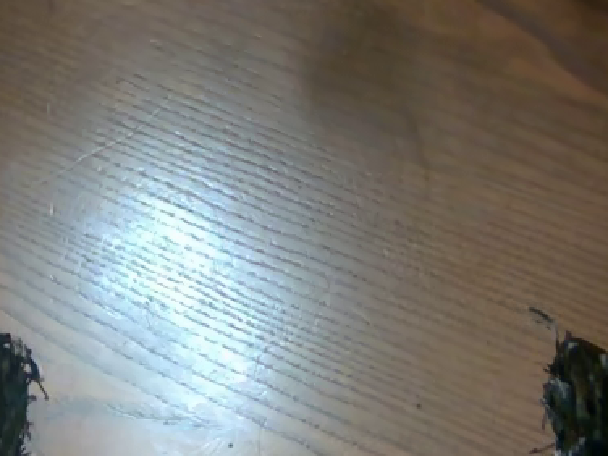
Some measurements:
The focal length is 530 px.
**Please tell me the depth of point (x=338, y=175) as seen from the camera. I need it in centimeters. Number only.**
19.0

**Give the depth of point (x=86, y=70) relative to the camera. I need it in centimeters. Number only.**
18.5

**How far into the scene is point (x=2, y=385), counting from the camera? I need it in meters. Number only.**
0.086

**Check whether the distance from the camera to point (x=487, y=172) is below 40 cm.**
Yes.

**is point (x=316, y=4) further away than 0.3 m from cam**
No.

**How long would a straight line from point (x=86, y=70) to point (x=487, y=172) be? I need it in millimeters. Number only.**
148

